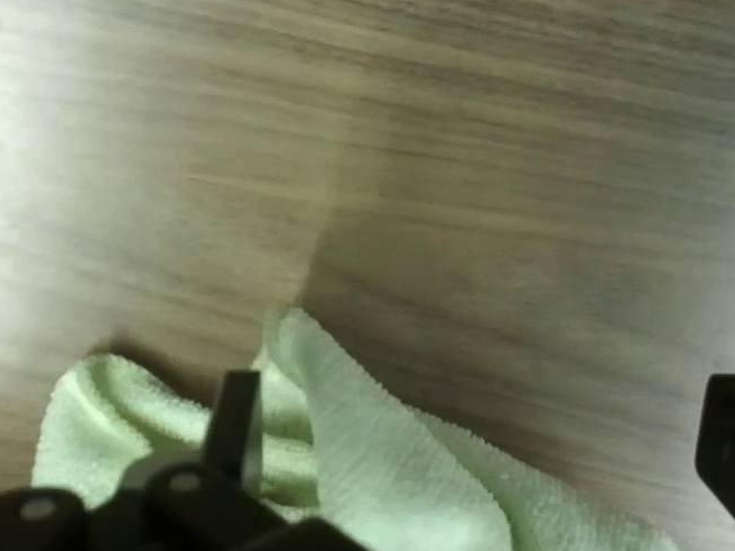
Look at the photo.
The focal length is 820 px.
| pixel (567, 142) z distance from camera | 24 centimetres |
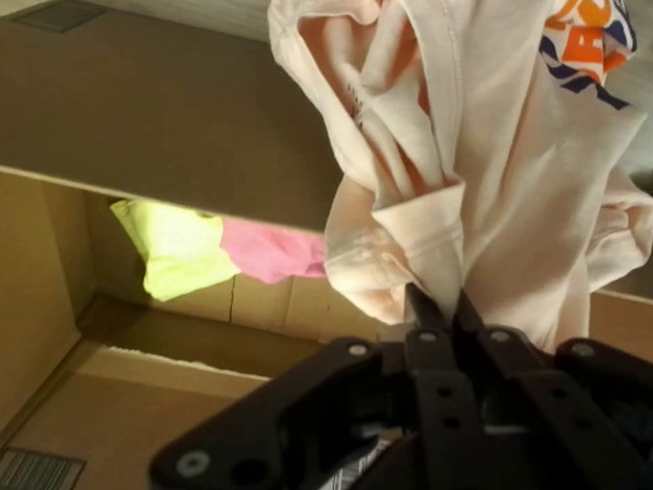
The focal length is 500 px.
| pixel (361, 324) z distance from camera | 62 centimetres |
